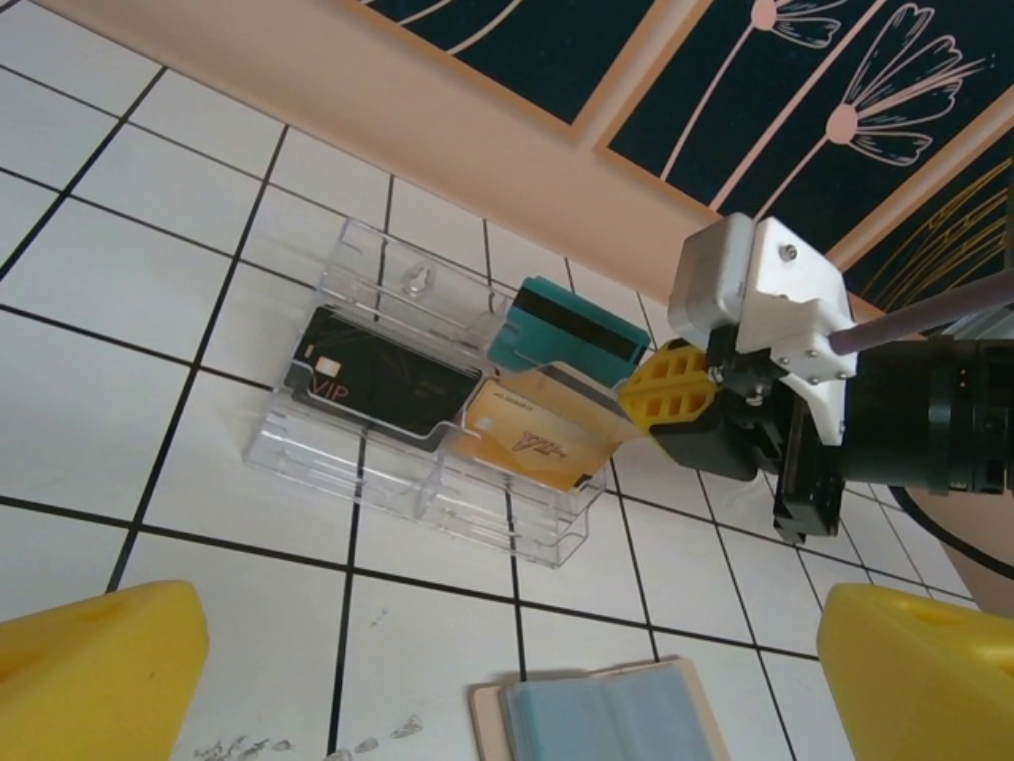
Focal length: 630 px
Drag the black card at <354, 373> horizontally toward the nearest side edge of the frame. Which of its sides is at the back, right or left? right
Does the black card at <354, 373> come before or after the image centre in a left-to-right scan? before
